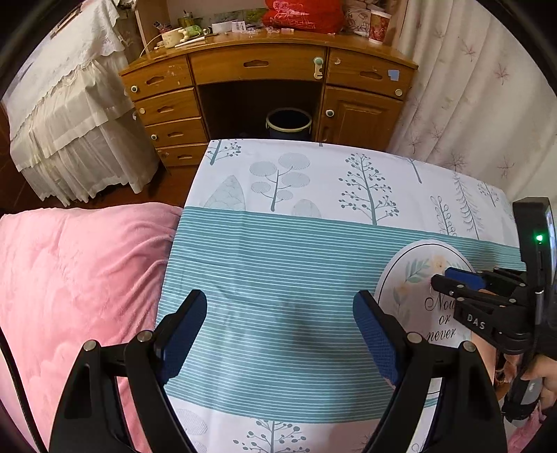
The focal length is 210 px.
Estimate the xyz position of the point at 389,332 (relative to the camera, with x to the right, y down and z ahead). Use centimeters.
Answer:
(4.7, 4.1, 7.5)

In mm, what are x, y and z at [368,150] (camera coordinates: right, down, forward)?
(147, -139, 305)

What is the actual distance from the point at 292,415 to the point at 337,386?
54mm

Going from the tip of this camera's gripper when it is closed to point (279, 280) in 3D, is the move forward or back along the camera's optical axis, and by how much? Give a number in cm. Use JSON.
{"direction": "forward", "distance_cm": 8.9}

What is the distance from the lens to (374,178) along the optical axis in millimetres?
280

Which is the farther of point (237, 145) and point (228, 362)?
point (237, 145)

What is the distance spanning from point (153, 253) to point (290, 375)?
36.6cm

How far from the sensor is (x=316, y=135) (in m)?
0.88

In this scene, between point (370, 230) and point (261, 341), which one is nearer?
point (261, 341)

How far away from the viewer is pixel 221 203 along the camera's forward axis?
0.861 ft

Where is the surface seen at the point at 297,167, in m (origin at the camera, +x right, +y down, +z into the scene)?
(0.028, -0.097, 0.287)

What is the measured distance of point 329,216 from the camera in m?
0.25

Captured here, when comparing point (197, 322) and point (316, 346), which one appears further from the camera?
point (316, 346)

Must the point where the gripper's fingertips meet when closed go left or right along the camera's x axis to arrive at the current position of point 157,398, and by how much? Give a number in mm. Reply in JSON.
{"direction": "left", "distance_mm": 35}

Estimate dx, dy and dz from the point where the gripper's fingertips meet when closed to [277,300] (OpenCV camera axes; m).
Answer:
(0.001, 0.030, 0.080)

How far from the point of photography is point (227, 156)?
299mm

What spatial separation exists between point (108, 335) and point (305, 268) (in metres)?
0.41

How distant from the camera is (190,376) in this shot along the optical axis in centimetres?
17.3

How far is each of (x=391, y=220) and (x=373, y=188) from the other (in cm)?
5.2

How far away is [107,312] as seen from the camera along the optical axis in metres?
0.31

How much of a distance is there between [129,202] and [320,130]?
1.12 meters

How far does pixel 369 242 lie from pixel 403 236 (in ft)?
0.17

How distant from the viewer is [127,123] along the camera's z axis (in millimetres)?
754

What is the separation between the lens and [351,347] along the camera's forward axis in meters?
0.19

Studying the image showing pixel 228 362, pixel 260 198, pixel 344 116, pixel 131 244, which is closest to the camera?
pixel 228 362

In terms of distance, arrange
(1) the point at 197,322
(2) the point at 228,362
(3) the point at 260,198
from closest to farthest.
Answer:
(1) the point at 197,322 < (2) the point at 228,362 < (3) the point at 260,198

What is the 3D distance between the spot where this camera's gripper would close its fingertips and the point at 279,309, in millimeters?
85
